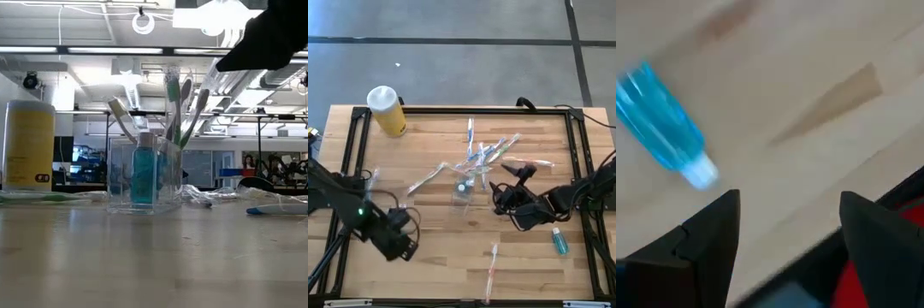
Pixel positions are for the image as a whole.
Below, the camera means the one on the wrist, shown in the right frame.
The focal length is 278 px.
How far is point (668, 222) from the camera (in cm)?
23.3
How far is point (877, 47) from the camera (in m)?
0.238
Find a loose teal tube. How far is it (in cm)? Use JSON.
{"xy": [655, 128], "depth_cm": 19.1}
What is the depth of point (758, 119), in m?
0.227
